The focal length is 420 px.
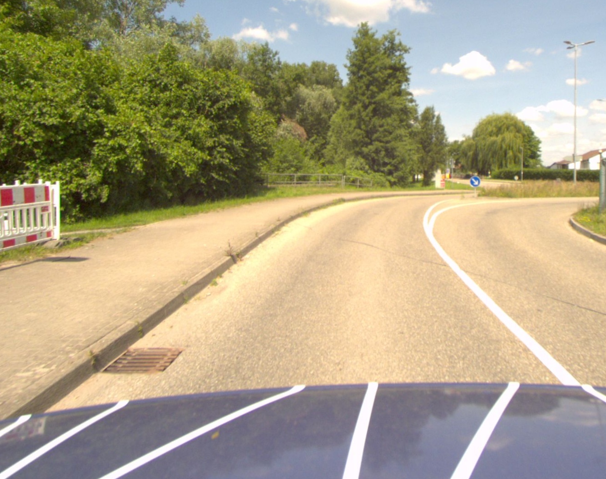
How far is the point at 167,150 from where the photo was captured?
14787mm

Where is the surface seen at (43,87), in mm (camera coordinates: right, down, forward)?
(-6722, -4084, 11889)

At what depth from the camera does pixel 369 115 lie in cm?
3614

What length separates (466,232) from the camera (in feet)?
33.8

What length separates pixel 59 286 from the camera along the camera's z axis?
6.16 metres

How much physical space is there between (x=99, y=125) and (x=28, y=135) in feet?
5.70

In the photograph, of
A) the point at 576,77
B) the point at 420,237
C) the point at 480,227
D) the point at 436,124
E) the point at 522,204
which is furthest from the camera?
the point at 436,124

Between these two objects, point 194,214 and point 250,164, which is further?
point 250,164

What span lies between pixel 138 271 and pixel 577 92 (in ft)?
94.1

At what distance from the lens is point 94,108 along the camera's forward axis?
43.3 ft

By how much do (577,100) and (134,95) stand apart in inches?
1027

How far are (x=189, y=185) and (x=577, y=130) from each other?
24535mm

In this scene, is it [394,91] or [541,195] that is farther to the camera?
[394,91]

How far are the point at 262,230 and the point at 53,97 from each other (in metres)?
6.20

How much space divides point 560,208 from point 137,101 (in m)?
17.5

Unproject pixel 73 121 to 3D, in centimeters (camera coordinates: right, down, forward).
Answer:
(-550, -295, 1102)

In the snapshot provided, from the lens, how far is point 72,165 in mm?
11898

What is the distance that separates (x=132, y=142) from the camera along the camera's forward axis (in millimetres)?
12602

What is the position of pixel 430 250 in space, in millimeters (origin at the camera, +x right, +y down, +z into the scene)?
(2572, 242, 8082)

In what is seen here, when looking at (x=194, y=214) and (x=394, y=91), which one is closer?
(x=194, y=214)

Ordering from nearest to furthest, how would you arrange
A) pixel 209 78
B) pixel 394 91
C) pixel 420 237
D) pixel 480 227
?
pixel 420 237 → pixel 480 227 → pixel 209 78 → pixel 394 91

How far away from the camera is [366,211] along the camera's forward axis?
54.9 feet

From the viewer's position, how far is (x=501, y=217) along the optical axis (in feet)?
44.9
